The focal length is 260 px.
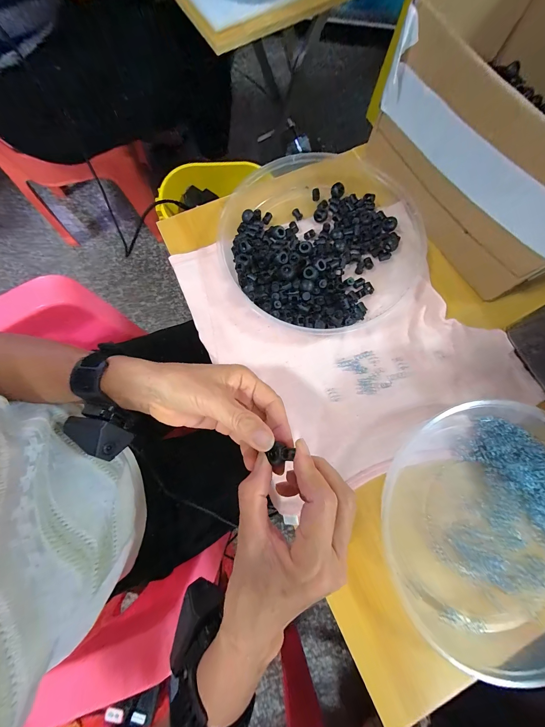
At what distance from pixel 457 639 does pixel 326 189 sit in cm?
50.9

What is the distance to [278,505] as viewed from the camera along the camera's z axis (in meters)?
0.283

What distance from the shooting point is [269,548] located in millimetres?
175

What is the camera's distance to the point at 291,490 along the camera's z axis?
22.2 cm

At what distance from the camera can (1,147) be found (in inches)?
22.23

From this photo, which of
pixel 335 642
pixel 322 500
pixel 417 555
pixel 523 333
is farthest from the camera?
pixel 335 642

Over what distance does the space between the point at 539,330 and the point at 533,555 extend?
23.1 centimetres

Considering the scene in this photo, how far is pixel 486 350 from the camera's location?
31.4 cm

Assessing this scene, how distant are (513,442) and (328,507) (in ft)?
0.803

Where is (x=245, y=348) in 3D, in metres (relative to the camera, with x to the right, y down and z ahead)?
(-0.032, -0.018, 0.311)

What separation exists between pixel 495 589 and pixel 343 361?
267 mm

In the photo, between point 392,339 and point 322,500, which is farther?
point 392,339

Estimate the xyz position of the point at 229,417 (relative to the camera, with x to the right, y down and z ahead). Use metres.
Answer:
(-0.033, 0.042, 0.205)

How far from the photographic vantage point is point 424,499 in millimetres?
276

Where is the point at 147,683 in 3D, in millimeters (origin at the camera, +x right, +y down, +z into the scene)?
(-127, 324, 269)

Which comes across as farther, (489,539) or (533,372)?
(533,372)

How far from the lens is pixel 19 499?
196mm

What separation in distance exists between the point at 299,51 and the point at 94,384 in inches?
36.38

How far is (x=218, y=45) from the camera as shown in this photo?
0.428m

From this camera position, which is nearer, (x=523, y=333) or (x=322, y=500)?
(x=322, y=500)

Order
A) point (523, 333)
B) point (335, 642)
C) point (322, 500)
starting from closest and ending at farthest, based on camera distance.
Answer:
point (322, 500) → point (523, 333) → point (335, 642)

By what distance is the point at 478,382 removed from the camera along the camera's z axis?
30.7cm

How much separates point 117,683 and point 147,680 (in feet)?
0.099
